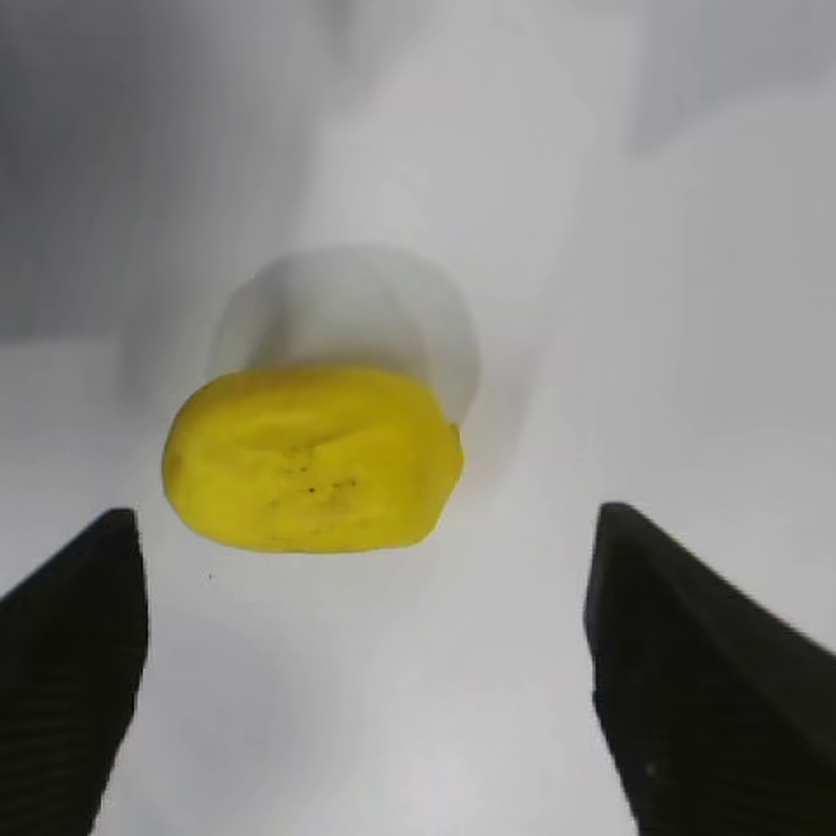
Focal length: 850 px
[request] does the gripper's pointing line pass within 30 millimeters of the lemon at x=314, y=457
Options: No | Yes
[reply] Yes
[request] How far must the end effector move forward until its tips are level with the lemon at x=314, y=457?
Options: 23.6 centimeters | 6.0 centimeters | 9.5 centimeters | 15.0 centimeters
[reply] 6.0 centimeters
